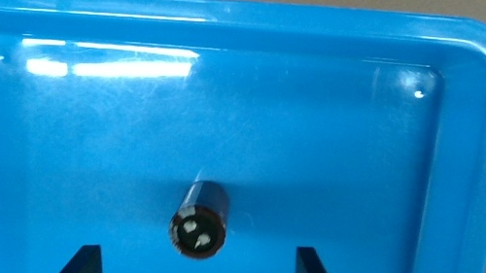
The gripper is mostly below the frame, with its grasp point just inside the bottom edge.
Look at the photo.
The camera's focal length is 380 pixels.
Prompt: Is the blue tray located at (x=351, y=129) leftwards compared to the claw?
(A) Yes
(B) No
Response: B

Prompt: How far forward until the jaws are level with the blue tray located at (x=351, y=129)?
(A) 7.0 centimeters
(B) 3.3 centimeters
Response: A

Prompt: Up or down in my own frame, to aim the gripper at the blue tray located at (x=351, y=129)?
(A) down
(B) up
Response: B

